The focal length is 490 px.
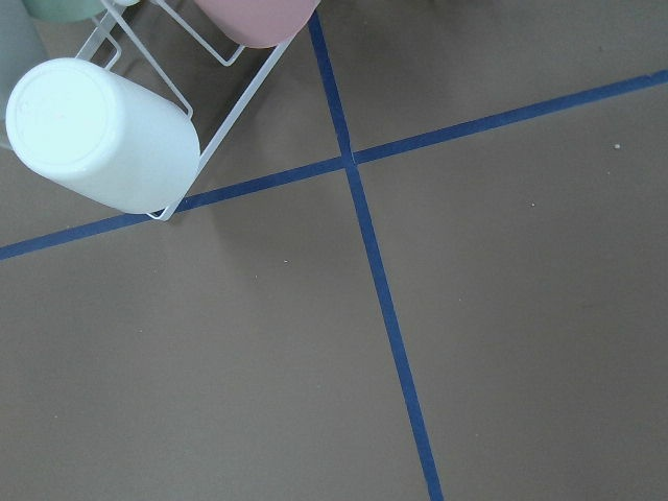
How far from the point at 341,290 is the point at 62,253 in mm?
225

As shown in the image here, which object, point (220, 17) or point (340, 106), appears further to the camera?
point (340, 106)

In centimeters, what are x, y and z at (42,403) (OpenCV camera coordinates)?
(-23.3, 12.0, 38.5)

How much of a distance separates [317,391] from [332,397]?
12 millimetres

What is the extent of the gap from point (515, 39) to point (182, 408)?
0.382 metres

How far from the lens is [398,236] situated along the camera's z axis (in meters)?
0.371

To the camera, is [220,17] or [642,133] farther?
[642,133]

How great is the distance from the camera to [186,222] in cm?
38.1

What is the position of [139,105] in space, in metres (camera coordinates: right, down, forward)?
(-0.096, -0.072, 0.238)

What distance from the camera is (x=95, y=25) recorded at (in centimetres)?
38.7

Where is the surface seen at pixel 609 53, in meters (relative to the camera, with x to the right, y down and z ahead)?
(0.207, -0.151, 0.364)

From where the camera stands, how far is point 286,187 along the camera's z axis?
0.377m

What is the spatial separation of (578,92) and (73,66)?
338 mm

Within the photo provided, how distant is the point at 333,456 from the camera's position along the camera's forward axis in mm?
371

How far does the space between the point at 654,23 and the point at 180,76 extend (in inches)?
14.37

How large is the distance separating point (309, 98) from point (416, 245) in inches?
5.55

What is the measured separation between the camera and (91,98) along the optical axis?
0.723ft

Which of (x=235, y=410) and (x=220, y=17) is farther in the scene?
(x=235, y=410)

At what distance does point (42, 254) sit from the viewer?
38.7 centimetres

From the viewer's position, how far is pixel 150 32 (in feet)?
1.259

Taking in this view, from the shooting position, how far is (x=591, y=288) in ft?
1.188
